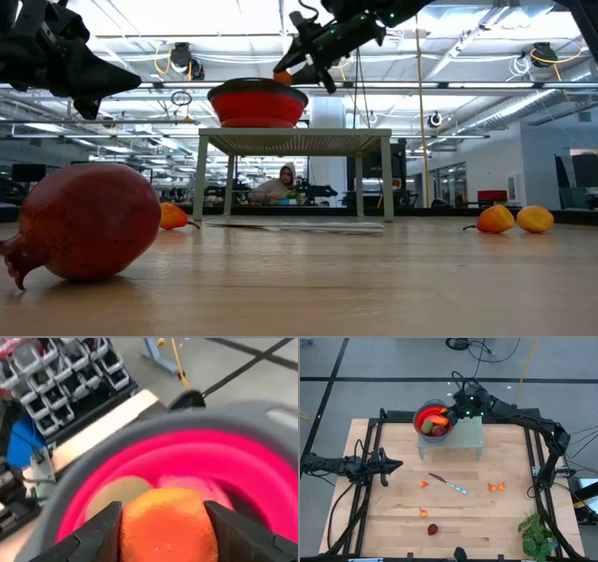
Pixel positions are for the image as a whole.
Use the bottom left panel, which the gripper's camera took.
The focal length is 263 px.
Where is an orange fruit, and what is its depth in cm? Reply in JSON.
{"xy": [165, 543], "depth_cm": 8.8}
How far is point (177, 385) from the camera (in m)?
2.126
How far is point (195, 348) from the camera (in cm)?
242.7
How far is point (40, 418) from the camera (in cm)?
210.7
